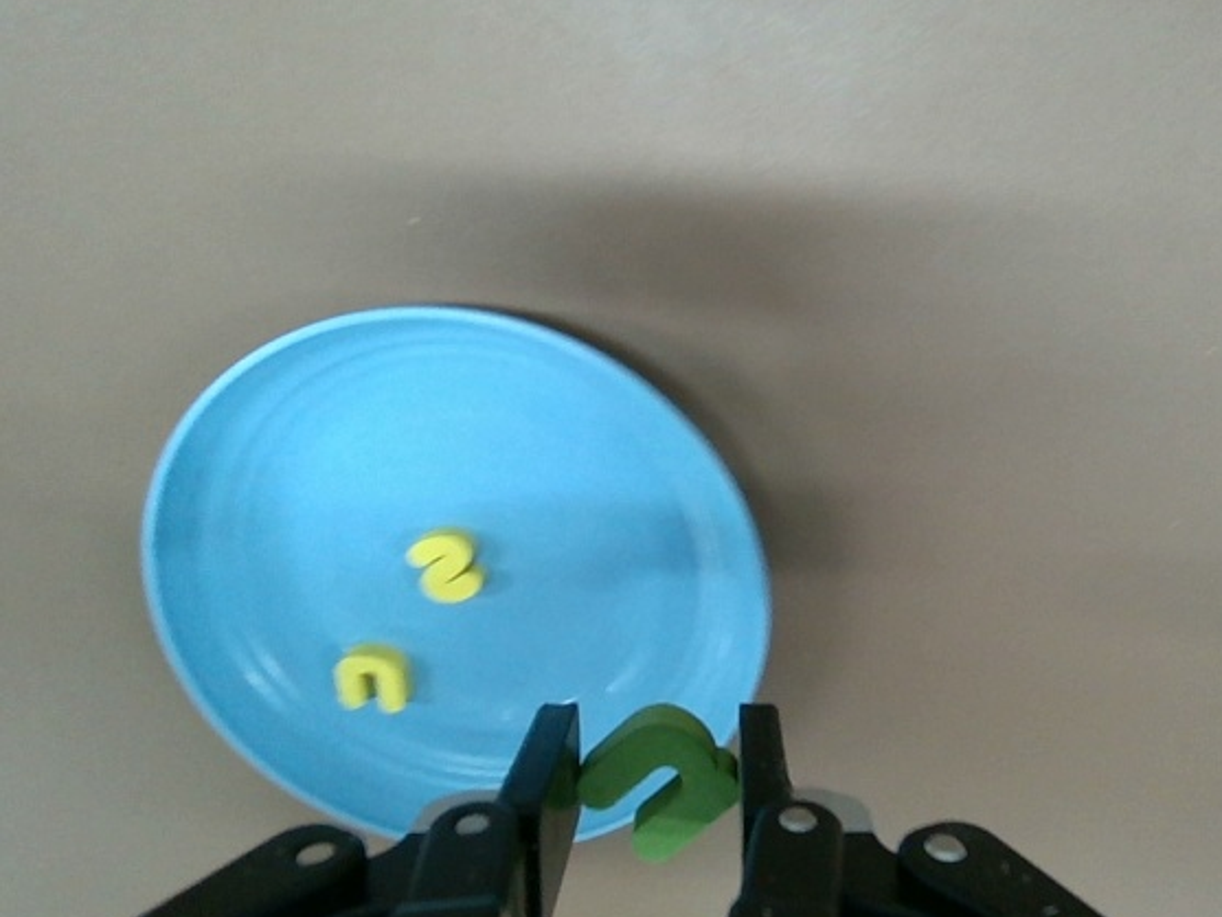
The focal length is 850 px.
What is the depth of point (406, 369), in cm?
25.8
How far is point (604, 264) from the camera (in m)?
0.254
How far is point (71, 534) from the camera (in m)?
0.290
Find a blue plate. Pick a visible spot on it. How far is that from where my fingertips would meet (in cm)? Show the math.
Where the fingertips would meet: pixel (655, 752), depth ~ 16.4 cm
Blue plate: pixel (374, 431), depth ~ 26.8 cm
Ahead = object depth - fingertip depth = 26.8 - 16.4 = 10.4 cm
Right of the fingertips ~ -9.6 cm
Down from the fingertips ~ -6.2 cm
Total distance = sqrt(ahead**2 + right**2 + down**2) = sqrt(10.4**2 + (-9.6)**2 + (-6.2)**2) = 15.5 cm
